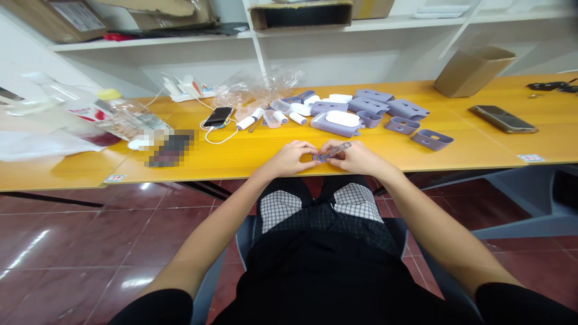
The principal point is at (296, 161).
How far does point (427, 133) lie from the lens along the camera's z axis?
1.293 ft

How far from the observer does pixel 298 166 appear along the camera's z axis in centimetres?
31.7

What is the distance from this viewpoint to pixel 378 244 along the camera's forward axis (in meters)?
0.34

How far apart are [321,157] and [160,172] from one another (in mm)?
421

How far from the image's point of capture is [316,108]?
0.47 meters

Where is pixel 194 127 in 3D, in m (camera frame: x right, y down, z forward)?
(-0.362, -0.160, 0.512)

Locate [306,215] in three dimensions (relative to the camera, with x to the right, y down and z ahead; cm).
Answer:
(2.7, 21.0, 42.1)

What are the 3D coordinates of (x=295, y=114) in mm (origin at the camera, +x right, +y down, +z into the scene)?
(-5, -199, 469)

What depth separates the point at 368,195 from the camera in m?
0.48

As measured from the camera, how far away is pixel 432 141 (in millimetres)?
364

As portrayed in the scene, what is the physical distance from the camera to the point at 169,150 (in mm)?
414

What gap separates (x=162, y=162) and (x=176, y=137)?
10.3 centimetres

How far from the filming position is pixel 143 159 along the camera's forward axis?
370mm

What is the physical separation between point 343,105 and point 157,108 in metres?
0.74

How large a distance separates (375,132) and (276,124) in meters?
0.30

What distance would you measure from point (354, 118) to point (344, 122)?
0.03m

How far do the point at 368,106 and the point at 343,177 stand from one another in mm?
362

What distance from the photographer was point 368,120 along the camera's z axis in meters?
0.44
